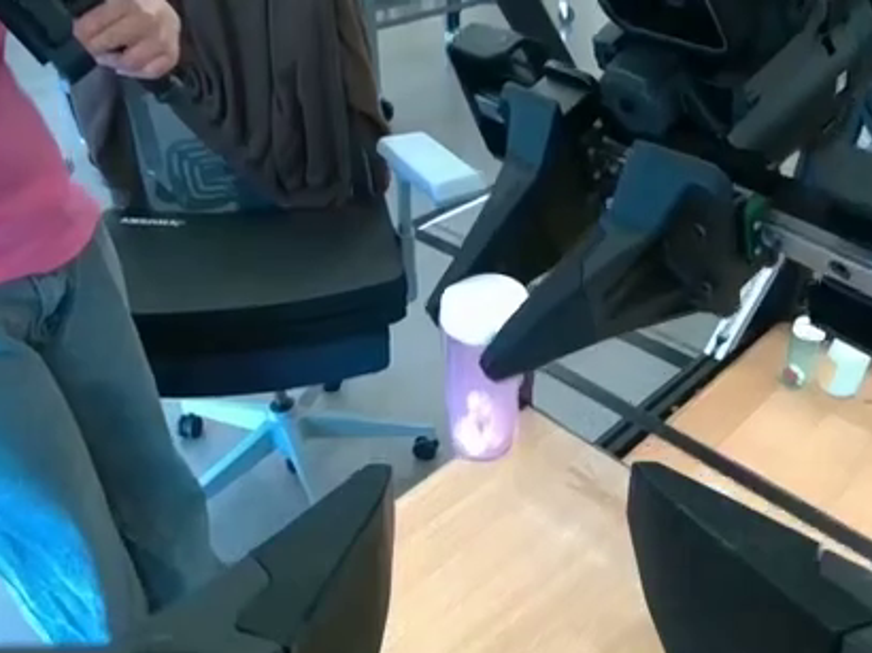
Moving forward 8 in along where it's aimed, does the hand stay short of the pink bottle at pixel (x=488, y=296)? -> No
